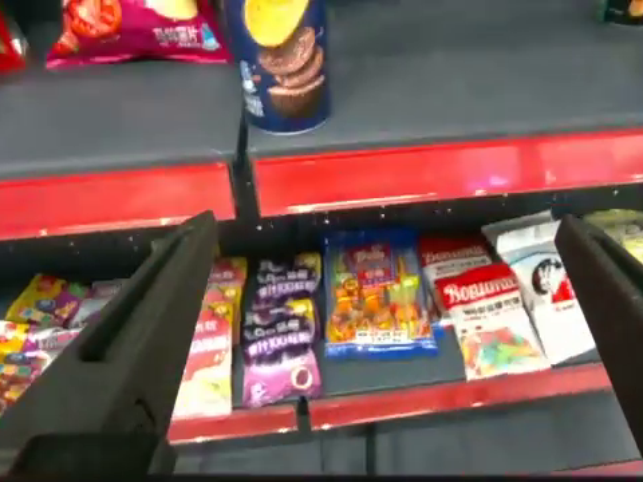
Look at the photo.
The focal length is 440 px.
1. From where the camera is, is the point at (508, 117) the more distant one compared to the point at (438, 407)?
No.
2. From where the camera is, is the point at (533, 354) the more distant one compared to the point at (131, 311)?
Yes.
3. From where the camera is, is the point at (58, 446) the more distant one compared to the point at (509, 62)?
No.
4. Tell me how far it is between the point at (508, 117) and the point at (496, 98).
3.1 cm.
5. For this image, determine the depth of the point at (496, 98).
34.2 cm.
